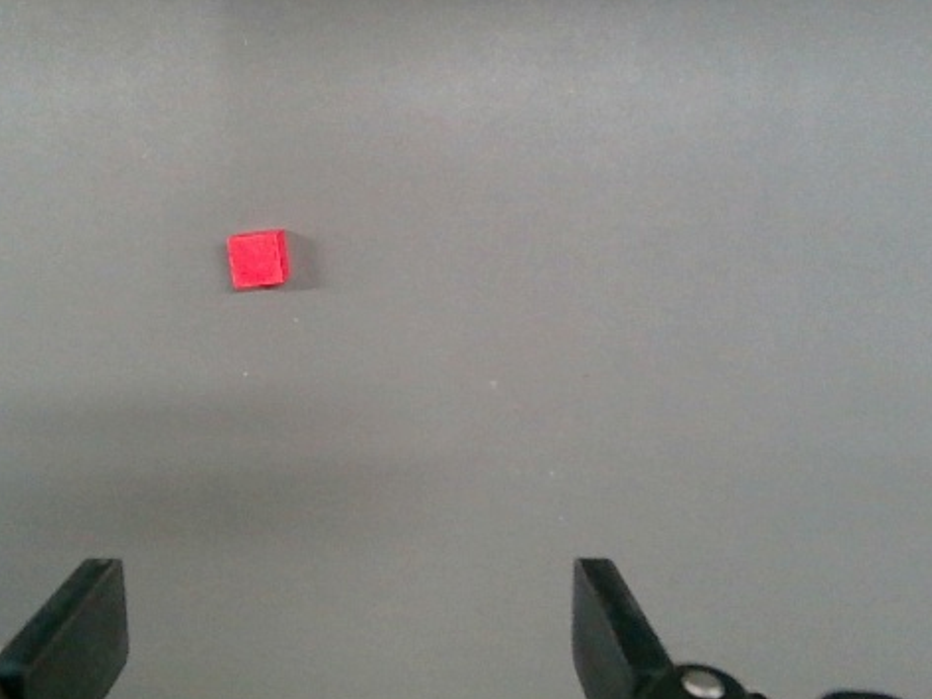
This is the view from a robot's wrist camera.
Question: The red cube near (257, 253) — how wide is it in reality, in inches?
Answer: Roughly 1.6 in.

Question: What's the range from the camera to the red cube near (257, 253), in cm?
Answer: Roughly 54.7 cm.

